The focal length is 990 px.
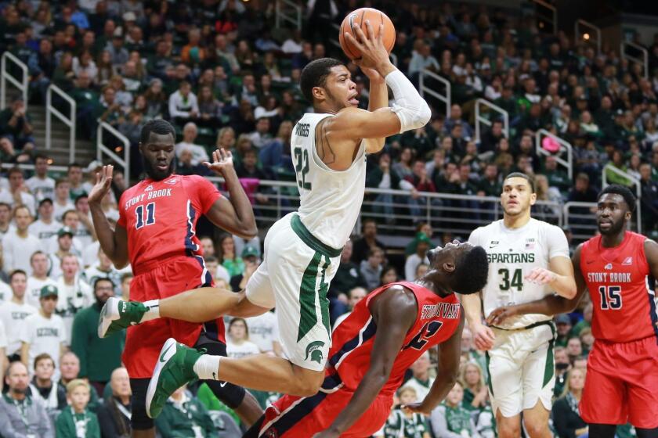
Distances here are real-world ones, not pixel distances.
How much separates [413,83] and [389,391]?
15.6m

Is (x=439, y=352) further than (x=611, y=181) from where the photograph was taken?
No

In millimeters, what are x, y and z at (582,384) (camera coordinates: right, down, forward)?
(3207, 2097, 12469)

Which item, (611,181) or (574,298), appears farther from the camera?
(611,181)

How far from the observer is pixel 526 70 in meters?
22.7

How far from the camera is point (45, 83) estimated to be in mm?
15898

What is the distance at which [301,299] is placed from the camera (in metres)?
6.03

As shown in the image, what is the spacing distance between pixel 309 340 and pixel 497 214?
36.5 feet

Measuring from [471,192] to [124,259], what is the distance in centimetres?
1070

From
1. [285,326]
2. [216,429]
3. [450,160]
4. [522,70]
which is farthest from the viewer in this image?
[522,70]

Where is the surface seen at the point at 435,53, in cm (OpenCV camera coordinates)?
(242, -377, 2242)

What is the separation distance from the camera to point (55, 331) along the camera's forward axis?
36.8 feet

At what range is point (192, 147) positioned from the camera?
15.0 meters

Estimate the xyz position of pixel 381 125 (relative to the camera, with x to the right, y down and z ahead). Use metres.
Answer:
(0.32, -0.56, 5.90)

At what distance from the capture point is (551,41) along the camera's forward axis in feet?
82.9

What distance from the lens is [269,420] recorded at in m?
5.97

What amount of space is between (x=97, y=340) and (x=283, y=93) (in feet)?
25.3

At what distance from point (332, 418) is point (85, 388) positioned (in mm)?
5184

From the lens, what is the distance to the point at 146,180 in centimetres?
718

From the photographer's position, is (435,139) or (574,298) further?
(435,139)

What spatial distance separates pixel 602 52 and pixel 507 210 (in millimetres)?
19244

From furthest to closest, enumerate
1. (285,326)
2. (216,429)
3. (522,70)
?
(522,70) > (216,429) > (285,326)

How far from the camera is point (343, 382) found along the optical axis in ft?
19.5
